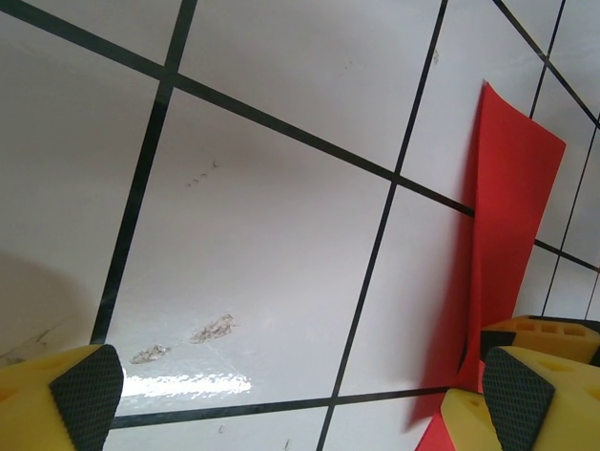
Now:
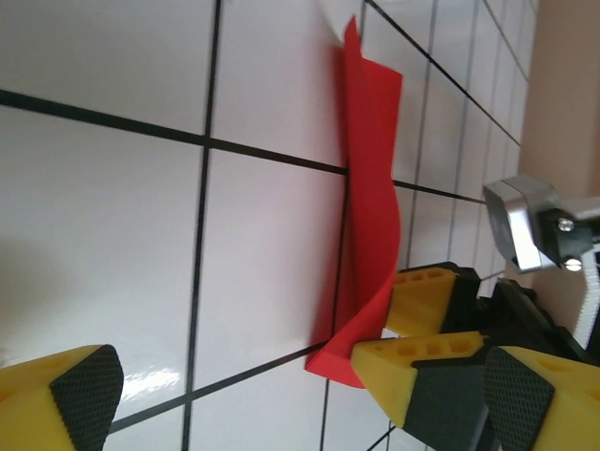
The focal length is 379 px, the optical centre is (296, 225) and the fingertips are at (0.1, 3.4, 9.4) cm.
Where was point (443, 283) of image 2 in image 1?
[582, 344]
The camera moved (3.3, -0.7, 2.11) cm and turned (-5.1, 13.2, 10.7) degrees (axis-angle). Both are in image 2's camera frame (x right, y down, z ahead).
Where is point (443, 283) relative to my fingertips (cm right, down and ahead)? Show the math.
Match in image 1: (582, 344)
Lens distortion: too large to triangulate
Depth ≈ 23.1 cm
Right of the camera = (x − centre x) × depth / focal length = (443 − 296) × 23.1 / 379 = 9.0 cm
Down from the camera = (y − centre y) × depth / focal length = (283 − 225) × 23.1 / 379 = 3.5 cm
From the fingertips = (right, down, depth) − fingertips = (9.0, 3.5, 23.1) − (0.1, 3.4, 9.4) = (8.9, 0.1, 13.7) cm
Between the fingers? no
